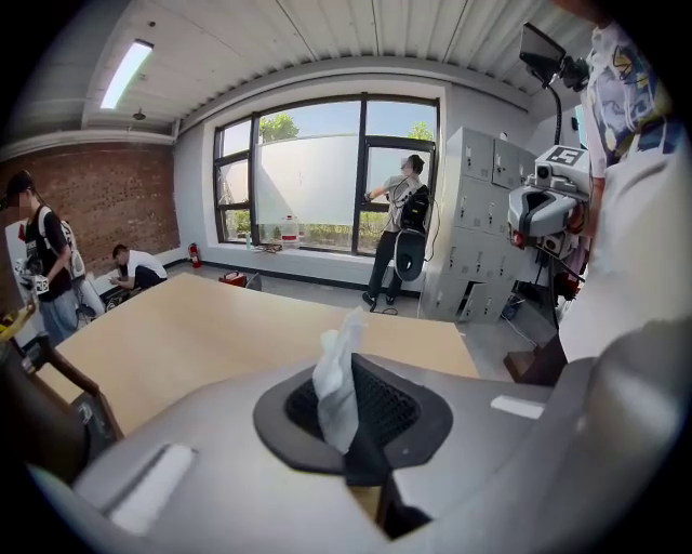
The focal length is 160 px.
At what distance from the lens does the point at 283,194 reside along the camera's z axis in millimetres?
2183

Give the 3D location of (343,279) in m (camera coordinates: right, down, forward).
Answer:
(-0.028, 0.065, 2.147)

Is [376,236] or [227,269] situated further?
[227,269]

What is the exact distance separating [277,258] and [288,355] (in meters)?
2.171

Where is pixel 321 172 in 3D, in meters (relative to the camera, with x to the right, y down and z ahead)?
(-0.319, -1.376, 1.970)

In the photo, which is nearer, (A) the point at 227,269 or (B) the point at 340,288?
(B) the point at 340,288

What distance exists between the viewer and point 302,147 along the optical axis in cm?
188.7

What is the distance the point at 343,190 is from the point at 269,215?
1228 mm

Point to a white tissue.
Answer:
(334,385)

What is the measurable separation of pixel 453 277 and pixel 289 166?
2511 mm

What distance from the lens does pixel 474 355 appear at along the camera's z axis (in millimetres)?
1128

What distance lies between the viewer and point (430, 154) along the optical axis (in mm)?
1590

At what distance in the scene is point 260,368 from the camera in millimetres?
237

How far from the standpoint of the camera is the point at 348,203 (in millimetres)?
2052

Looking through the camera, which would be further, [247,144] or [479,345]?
[247,144]

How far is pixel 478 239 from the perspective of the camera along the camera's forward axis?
121.9 cm

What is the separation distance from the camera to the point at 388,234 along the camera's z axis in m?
1.536

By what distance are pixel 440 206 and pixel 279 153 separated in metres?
2.291
